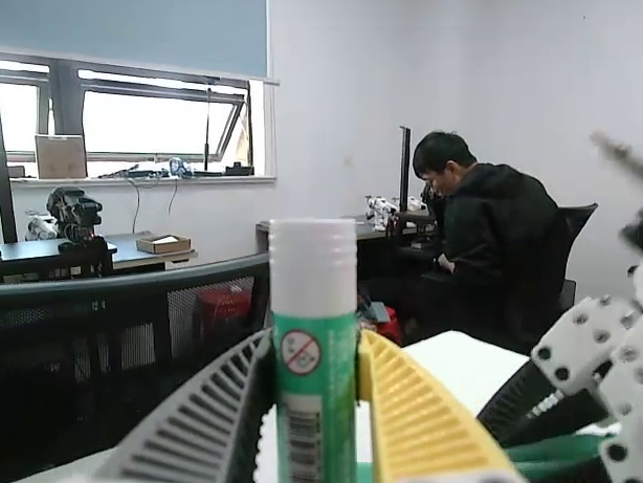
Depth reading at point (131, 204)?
2.25 meters

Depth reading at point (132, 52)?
2.10 meters

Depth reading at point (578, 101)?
2.55 meters

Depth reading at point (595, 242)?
2.55 meters

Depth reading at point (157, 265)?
1.73 meters

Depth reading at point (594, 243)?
2.55 meters

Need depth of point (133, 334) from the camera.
0.62 meters

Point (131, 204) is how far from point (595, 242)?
2.40 meters

